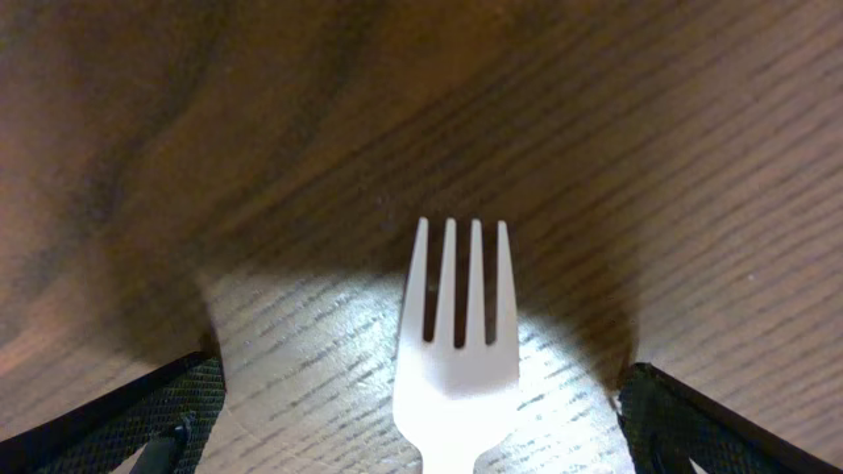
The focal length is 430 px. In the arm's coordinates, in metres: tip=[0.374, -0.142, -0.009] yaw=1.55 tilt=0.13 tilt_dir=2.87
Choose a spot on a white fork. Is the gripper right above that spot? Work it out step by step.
White fork: at (455, 395)
Spot straight below the gripper: (416, 392)
Error right in the image ≈ 0.008 m
Error up in the image ≈ 0.003 m
Image right, in the arm's axes = (cos(yaw), sin(yaw)) = (cos(1.55), sin(1.55)) = (0.021, 1.000)
Image up, in the arm's axes = (-sin(yaw), cos(yaw)) = (-1.000, 0.021)
Move = error right × image right + error up × image up = 0.008 × (0.021, 1.000) + 0.003 × (-1.000, 0.021) = (-0.003, 0.008) m
New position = tip + move = (0.374, -0.142) + (-0.003, 0.008) = (0.371, -0.134) m
Distance to move = √((-0.003)² + 0.008²) = 0.009 m
Lined up (within 0.02 m)? 0.009 < 0.02, so yes
